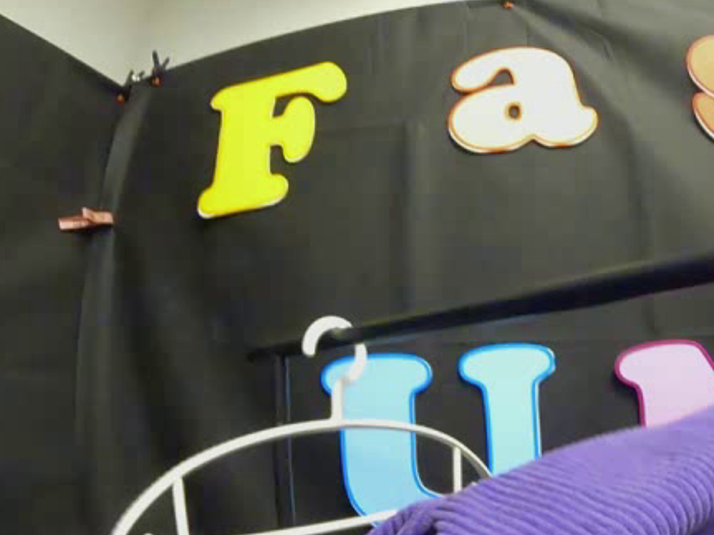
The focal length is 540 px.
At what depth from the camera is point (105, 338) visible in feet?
2.90

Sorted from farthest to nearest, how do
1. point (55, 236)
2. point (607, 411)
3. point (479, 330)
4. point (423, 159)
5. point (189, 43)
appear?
1. point (189, 43)
2. point (55, 236)
3. point (423, 159)
4. point (479, 330)
5. point (607, 411)

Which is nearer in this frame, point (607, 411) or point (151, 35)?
point (607, 411)

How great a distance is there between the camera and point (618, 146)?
0.69m

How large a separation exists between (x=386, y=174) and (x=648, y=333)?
1.521 feet

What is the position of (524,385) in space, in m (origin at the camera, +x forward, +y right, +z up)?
(0.638, 0.214, -0.170)

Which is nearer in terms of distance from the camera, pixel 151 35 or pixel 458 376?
pixel 458 376

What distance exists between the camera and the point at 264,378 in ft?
2.54

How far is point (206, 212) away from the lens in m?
0.91

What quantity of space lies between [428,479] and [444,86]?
68.7cm

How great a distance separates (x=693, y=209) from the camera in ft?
2.05

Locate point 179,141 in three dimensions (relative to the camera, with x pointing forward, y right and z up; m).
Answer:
(1.003, -0.358, 0.291)

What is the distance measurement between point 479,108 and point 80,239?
2.588 ft

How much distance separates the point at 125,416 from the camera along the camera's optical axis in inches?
33.09

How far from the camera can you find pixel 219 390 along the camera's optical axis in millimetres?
795

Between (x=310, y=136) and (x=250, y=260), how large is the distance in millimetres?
260

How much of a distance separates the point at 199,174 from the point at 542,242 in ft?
2.04

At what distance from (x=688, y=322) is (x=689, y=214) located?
0.17m

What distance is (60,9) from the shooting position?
1.40 m

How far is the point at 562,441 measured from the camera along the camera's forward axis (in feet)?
1.97

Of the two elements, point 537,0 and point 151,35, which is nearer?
point 537,0

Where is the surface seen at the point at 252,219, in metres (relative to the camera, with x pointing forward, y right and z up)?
(0.867, -0.174, 0.092)

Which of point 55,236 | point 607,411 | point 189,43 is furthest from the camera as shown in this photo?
point 189,43
